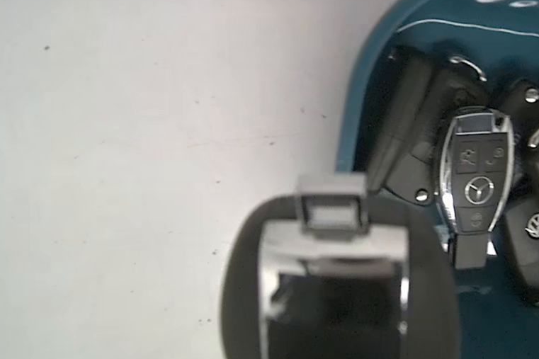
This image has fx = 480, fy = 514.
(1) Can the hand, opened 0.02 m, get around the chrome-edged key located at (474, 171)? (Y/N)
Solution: N.
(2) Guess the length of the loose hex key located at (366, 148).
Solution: No loose hex key visible.
